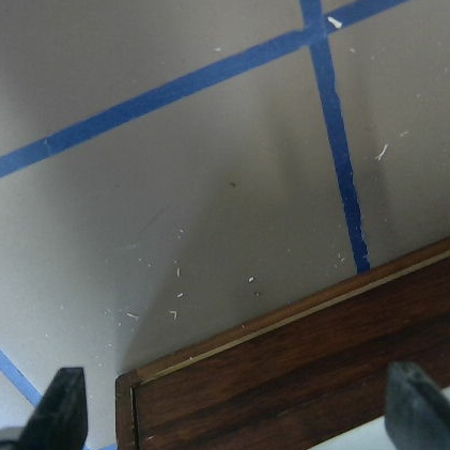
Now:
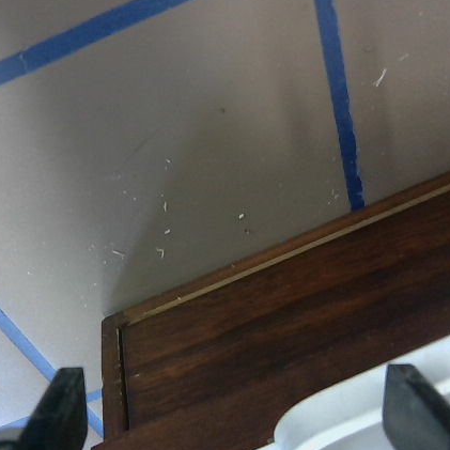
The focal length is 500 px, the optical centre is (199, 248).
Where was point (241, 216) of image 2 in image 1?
[250, 279]
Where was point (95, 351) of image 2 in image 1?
[109, 409]
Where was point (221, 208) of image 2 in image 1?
[232, 273]
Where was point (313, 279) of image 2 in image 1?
[322, 342]
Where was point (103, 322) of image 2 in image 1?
[117, 381]
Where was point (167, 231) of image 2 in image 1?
[180, 294]
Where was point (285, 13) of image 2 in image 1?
[291, 98]
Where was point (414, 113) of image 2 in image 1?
[415, 183]
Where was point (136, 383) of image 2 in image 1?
[149, 445]
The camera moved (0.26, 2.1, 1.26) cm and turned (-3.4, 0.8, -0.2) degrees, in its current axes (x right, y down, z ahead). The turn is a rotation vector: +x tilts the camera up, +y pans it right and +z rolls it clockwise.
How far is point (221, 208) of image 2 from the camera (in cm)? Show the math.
Same point in image 1: (232, 273)
Lens distortion: small
Corrected for the turn = (232, 273) rotated by (3.4, -0.8, 0.2) degrees = (225, 243)
Disparity in y = 243 - 208 = 35 px
Pixels from centre = 243 - 248 = -5 px
Depth = (focal length * move down - pixels from centre * move ahead) / disparity = (500 * 2.1 - (-5) * 1.26) / 35 = (1050 - (-6.3)) / 35 = 1056.3 / 35 = 30.2 cm
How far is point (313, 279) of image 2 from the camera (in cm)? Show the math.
Same point in image 1: (322, 342)
Lens distortion: small
Corrected for the turn = (322, 342) rotated by (3.4, -0.8, 0.2) degrees = (313, 312)
Disparity in y = 312 - 279 = 33 px
Pixels from centre = 312 - 248 = 64 px
Depth = (focal length * move down - pixels from centre * move ahead) / disparity = (500 * 2.1 - 64 * 1.26) / 33 = (1050 - 80.64) / 33 = 969.36 / 33 = 29.4 cm
